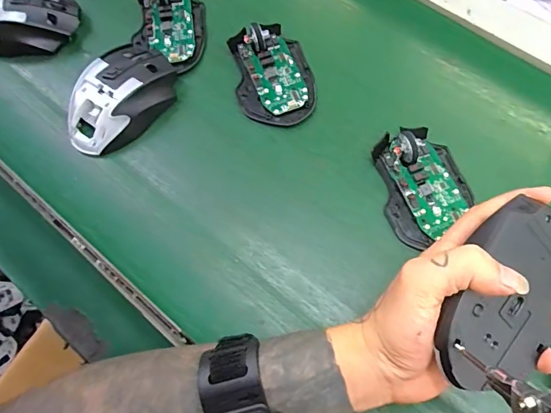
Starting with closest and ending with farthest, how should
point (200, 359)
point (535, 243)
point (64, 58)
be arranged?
point (535, 243) → point (200, 359) → point (64, 58)

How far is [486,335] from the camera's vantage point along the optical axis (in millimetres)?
229

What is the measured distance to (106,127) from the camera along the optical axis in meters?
0.399

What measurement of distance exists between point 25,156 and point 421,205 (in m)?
0.357

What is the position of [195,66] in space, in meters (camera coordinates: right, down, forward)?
(-0.079, -0.142, 0.442)

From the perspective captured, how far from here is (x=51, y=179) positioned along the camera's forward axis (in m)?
0.410

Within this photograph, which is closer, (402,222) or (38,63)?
(402,222)

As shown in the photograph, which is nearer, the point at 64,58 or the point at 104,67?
the point at 104,67

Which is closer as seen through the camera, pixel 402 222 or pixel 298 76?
pixel 402 222

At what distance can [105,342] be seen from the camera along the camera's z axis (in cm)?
33.6

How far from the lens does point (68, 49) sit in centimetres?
46.7

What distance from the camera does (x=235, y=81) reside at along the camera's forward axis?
0.427 m

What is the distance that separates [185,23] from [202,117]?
11.5 cm

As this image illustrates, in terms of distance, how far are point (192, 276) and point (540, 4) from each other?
0.446 metres

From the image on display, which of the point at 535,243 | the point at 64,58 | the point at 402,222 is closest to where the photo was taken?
the point at 535,243

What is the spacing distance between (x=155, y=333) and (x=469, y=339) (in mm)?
225

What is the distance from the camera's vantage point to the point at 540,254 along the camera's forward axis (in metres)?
0.236

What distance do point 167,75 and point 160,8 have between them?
9.0 cm

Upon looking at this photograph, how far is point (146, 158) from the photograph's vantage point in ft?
1.339

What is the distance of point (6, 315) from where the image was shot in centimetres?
80.3

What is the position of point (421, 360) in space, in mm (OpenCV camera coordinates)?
(79, 83, 228)

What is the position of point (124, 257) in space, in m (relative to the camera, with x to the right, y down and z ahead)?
(-0.128, 0.044, 0.383)

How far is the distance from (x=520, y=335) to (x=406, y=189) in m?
0.153
